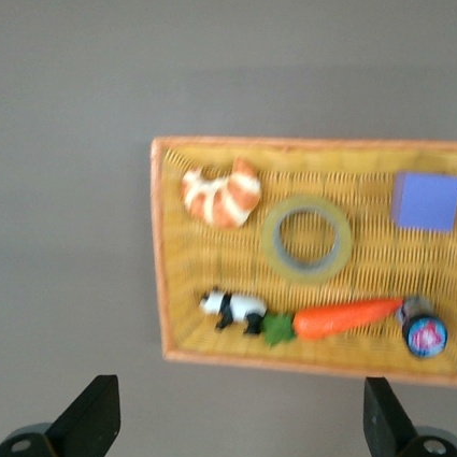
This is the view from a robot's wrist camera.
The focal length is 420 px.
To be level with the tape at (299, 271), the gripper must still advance 37.2 centimeters.
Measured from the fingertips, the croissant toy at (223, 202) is 36.9 centimeters away.
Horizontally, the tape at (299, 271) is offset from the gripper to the right.
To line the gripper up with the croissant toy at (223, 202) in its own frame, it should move 4.5 centimeters to the left and 8.2 centimeters up.
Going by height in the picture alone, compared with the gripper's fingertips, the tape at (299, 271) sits higher.
